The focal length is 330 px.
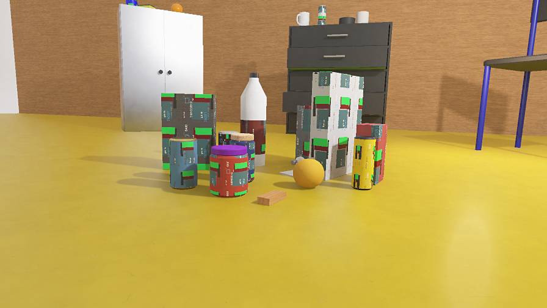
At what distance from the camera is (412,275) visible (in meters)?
0.421

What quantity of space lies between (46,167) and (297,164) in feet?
2.536

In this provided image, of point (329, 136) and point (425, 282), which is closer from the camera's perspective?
point (425, 282)

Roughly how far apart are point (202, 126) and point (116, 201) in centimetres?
39.1

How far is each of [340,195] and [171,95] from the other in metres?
0.581

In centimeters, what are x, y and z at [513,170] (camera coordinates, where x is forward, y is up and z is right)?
(118.9, -5.8, 85.3)

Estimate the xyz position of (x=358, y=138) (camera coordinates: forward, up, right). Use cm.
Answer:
(83.1, 3.9, 21.2)

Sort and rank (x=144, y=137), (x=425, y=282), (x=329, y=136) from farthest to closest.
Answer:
(x=144, y=137) → (x=329, y=136) → (x=425, y=282)

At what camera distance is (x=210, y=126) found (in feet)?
3.364

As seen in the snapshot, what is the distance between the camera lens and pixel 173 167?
797 millimetres

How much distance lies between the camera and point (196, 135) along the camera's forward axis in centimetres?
102.7

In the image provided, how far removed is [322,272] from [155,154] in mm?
1068

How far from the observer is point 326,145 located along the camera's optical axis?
927 mm

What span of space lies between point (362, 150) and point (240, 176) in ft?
1.024

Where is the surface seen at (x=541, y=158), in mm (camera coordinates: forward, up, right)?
(1504, -21, 1205)

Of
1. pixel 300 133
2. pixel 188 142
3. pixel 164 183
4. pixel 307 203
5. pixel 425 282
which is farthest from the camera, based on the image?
pixel 300 133

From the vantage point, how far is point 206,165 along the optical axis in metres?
1.042

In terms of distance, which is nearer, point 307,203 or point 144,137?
point 307,203

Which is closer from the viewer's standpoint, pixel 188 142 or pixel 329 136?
pixel 188 142

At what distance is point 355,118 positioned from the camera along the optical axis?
103.8 centimetres

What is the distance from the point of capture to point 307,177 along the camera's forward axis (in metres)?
0.818

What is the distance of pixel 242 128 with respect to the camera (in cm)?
112.9

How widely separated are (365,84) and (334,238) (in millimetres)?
1878
